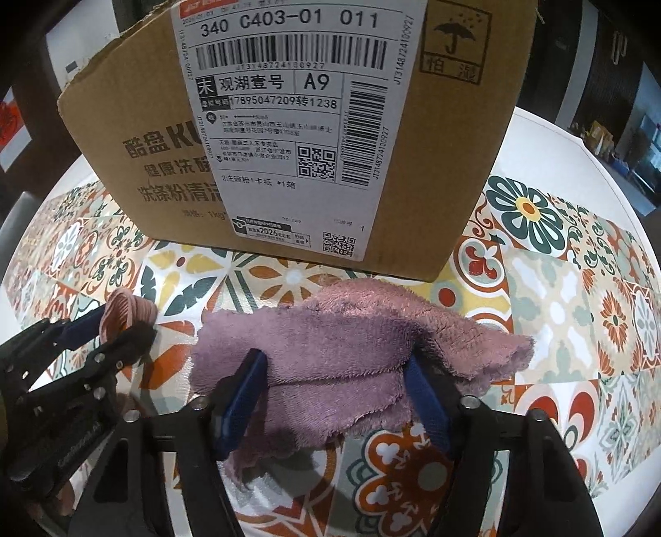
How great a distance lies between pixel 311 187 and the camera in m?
0.094

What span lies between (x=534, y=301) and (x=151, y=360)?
0.820ft

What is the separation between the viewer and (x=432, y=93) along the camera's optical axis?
0.051m

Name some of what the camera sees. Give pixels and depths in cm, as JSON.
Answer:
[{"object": "cardboard box", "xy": [314, 123], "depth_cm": 6.8}, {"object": "purple fleece cloth", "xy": [350, 354], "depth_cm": 10.1}]

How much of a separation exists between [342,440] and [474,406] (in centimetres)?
6.5

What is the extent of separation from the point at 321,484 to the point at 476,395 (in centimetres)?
8.8

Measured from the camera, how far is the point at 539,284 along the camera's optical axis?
135 millimetres

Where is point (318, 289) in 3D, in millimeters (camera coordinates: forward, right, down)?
(143, -9, 3)

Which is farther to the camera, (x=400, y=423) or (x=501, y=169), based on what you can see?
(x=501, y=169)

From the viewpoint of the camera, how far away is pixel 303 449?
4.01 inches

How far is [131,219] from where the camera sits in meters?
0.147

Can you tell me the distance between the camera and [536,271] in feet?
0.459

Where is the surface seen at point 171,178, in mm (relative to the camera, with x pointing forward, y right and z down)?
(101, -82, -53)

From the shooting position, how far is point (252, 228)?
0.128m

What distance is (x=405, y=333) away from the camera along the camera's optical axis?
0.099 metres

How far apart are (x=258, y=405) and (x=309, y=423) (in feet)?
0.081

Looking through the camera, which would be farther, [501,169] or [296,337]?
[501,169]
